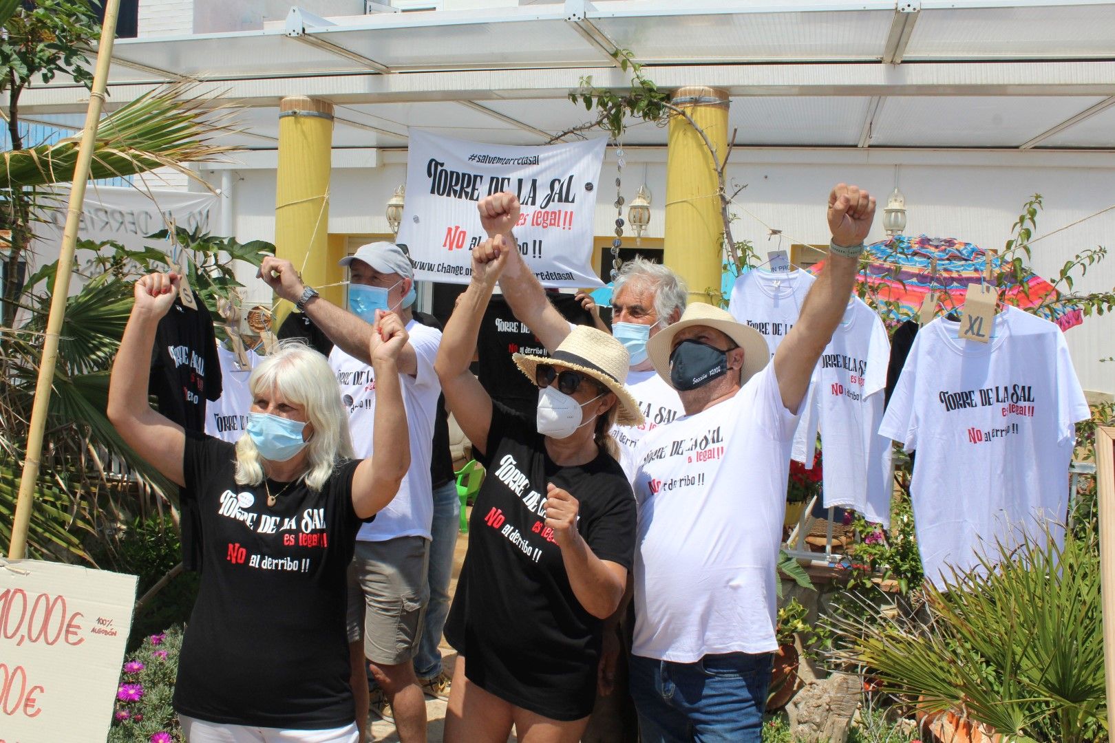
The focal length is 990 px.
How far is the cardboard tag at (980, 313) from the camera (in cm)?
462.1
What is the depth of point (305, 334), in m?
4.270
